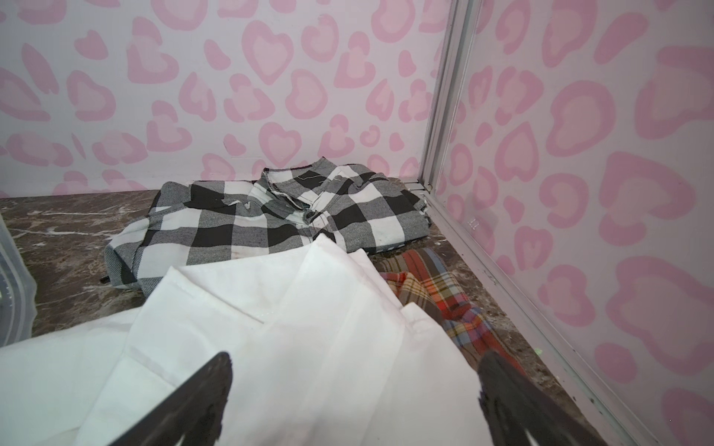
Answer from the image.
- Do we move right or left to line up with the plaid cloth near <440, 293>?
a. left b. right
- b
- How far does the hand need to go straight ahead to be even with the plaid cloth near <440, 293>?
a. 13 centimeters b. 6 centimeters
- a
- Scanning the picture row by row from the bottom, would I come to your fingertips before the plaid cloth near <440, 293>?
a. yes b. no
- a
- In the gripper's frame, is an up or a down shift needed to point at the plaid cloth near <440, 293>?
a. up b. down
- b
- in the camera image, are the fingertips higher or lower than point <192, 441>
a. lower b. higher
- b
